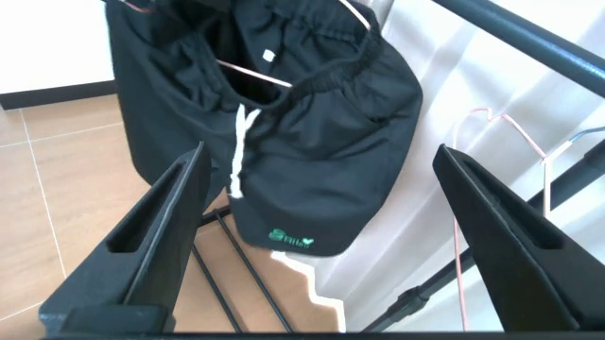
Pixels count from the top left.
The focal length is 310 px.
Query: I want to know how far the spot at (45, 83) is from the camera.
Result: about 65.0 inches
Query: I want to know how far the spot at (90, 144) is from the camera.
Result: about 61.7 inches
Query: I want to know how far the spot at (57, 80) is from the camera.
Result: about 66.1 inches
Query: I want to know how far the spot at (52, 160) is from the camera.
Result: about 56.7 inches
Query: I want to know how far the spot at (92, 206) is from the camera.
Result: about 52.7 inches
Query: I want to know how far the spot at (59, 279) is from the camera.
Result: about 43.4 inches
